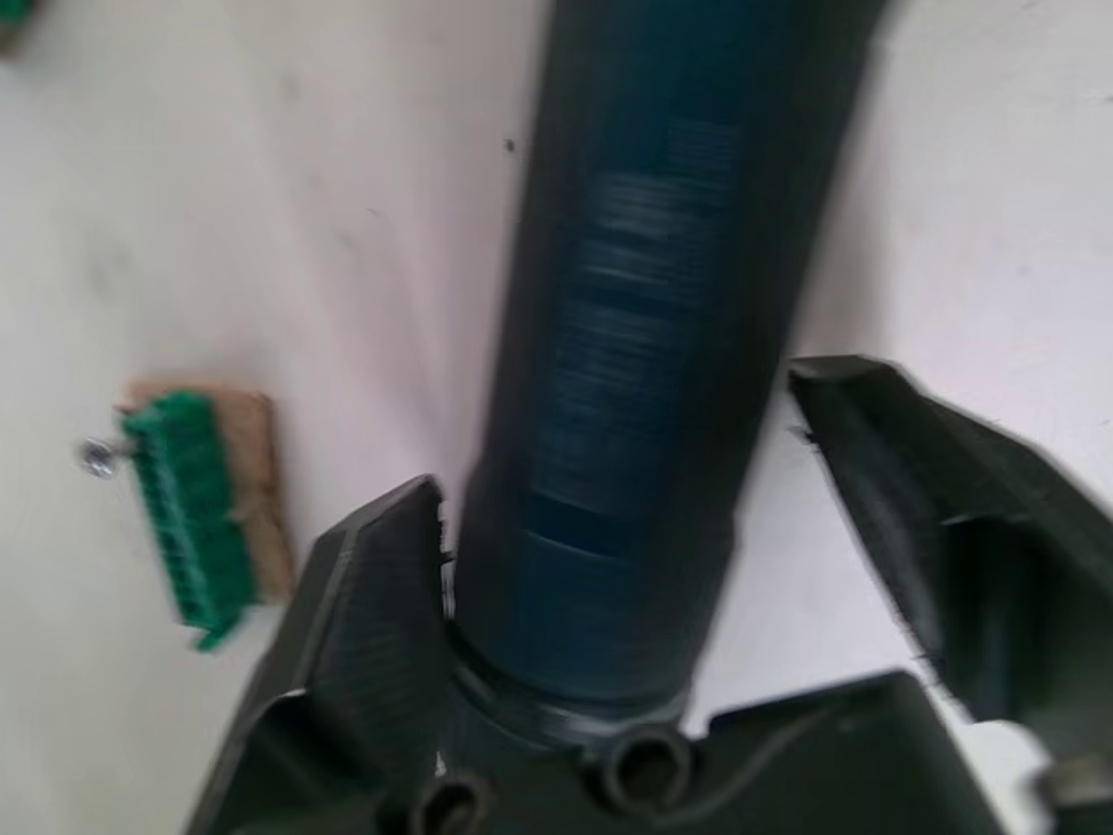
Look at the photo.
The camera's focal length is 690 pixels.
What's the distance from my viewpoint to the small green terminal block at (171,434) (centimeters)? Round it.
13 cm
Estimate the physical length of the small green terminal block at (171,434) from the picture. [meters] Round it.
0.05 m
